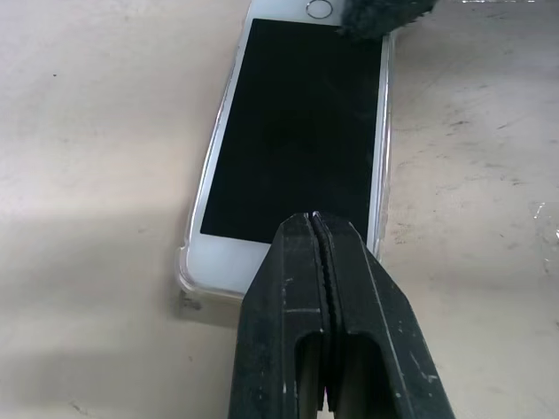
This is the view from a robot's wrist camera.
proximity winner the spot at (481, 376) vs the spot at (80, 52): the spot at (481, 376)
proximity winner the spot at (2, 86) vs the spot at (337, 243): the spot at (337, 243)
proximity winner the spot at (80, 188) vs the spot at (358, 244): the spot at (358, 244)
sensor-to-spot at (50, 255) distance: 11.1 centimeters
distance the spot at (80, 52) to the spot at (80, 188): 6.7 centimeters
